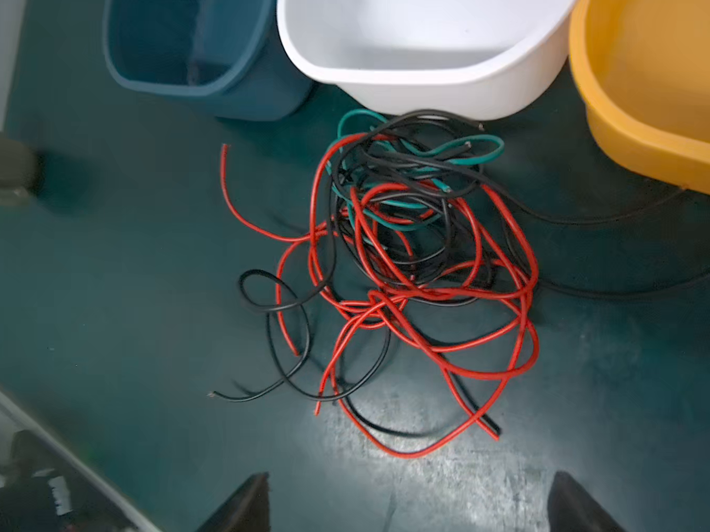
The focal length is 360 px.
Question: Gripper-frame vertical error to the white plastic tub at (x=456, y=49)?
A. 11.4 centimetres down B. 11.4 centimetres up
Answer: B.

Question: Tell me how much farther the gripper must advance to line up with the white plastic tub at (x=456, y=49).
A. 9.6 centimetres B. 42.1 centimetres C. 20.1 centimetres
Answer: C.

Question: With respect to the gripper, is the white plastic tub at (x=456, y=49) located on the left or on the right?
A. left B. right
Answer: B.

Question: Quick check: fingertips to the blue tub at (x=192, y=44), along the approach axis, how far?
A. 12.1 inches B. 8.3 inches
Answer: A.

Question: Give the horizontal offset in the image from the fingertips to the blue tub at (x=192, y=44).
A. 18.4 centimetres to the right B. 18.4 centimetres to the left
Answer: B.

